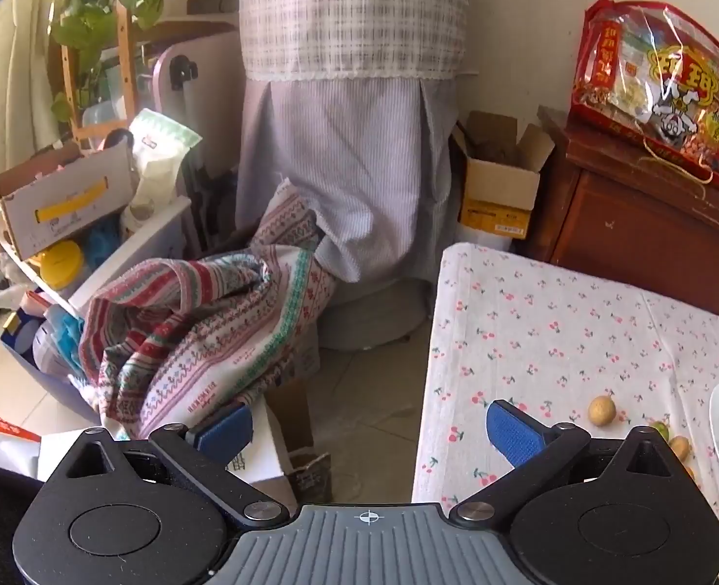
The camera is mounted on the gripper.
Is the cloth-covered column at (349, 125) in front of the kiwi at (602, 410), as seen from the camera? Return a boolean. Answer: False
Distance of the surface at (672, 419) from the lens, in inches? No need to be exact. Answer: I'd say 10 in.
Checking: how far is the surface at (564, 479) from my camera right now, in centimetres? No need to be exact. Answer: Depth: 7 cm.
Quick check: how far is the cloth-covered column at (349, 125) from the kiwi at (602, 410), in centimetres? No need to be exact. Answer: Looks like 47 cm.
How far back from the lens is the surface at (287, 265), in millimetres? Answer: 485 mm from the camera.
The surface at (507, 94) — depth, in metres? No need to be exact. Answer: About 0.69 m from the camera.
